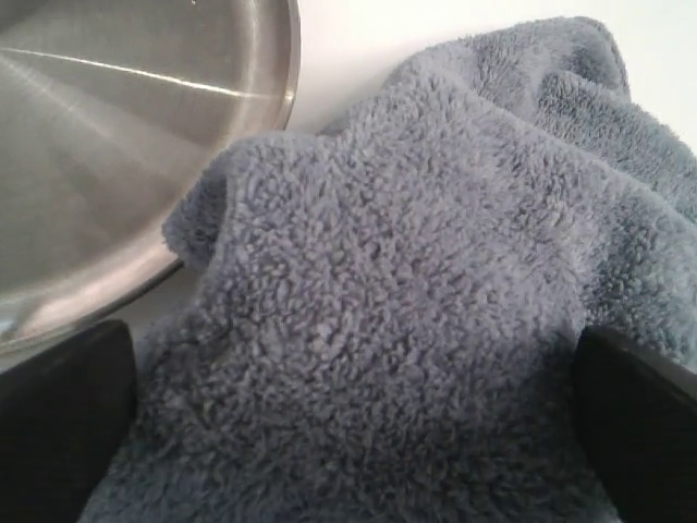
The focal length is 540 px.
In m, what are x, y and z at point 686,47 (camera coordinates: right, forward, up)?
(0.178, 0.284, 0.101)

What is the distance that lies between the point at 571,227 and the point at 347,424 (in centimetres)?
7.3

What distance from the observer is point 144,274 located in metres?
0.209

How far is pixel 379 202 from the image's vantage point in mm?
116

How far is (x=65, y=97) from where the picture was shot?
22.6 cm

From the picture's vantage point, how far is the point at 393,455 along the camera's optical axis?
0.342 feet

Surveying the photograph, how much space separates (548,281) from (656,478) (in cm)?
4.7

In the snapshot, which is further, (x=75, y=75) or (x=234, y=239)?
(x=75, y=75)

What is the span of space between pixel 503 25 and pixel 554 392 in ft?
0.705

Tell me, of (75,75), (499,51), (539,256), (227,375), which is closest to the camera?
(227,375)

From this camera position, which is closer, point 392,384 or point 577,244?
point 392,384

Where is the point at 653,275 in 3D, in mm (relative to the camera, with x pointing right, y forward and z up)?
(73, 130, -9)

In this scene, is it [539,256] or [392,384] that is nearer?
[392,384]

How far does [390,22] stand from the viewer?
263 mm

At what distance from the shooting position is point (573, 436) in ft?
0.357

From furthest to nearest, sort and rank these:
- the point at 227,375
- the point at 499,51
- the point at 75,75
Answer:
the point at 75,75
the point at 499,51
the point at 227,375

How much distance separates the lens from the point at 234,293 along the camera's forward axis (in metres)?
0.108

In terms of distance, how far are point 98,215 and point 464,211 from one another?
0.157 meters

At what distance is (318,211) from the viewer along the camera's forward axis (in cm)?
11.3

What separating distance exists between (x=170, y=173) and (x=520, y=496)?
0.583 ft

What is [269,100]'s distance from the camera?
23.4cm

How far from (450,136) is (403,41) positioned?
5.72 inches

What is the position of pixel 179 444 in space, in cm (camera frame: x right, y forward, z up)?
(-3.2, 10.3, -3.9)
